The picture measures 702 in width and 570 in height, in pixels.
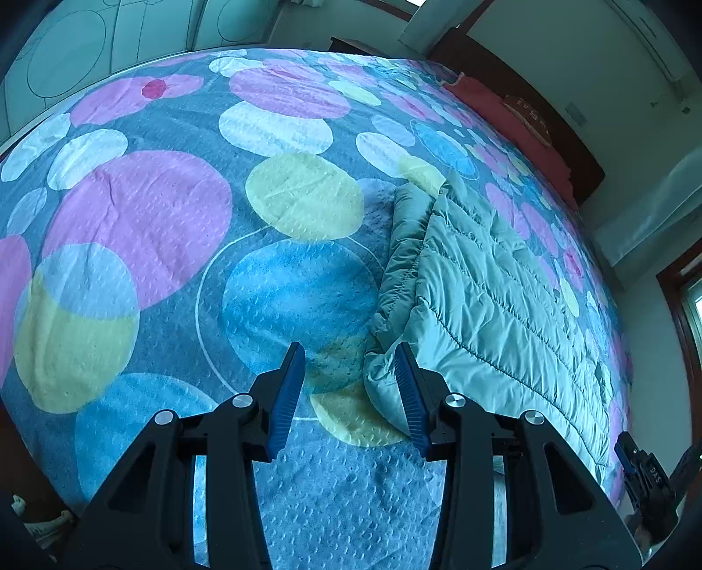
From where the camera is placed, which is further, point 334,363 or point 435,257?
point 435,257

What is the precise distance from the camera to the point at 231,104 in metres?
0.232

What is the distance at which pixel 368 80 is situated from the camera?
495 millimetres

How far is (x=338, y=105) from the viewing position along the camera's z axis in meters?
0.325

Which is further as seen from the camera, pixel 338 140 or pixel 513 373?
pixel 338 140

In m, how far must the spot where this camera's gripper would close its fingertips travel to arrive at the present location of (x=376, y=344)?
0.051

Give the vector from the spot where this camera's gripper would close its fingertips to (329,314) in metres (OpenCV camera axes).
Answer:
(-0.014, -0.015, 0.046)

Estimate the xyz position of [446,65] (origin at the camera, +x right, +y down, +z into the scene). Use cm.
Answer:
(61.5, -140.9, 124.8)

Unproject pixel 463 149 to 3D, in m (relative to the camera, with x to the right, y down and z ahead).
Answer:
(0.249, -0.299, 0.513)

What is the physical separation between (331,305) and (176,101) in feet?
0.915

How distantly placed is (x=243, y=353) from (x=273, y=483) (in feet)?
0.247

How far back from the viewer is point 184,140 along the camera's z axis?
7.28 inches

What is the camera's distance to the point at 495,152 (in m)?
0.683

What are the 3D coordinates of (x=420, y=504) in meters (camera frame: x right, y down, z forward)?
(0.044, 0.142, 0.128)

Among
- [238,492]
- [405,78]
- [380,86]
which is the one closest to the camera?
[238,492]

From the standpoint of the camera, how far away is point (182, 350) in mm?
123

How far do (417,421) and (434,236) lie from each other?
0.514 feet

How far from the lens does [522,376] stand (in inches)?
6.63

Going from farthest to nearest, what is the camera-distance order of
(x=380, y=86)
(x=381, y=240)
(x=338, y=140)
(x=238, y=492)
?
1. (x=380, y=86)
2. (x=338, y=140)
3. (x=381, y=240)
4. (x=238, y=492)

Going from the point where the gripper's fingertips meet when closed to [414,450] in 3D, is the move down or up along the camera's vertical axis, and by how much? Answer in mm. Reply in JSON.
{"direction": "down", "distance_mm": 73}

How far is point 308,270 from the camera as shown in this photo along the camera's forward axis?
0.608 feet

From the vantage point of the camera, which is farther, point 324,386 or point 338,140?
point 338,140

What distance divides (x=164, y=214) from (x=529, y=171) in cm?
117.7

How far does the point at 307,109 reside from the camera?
0.928 feet

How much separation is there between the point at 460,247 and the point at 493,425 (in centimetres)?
16.8

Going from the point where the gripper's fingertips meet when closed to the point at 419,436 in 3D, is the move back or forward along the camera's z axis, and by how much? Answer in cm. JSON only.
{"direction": "back", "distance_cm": 5.7}

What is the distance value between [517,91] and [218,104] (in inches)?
72.56
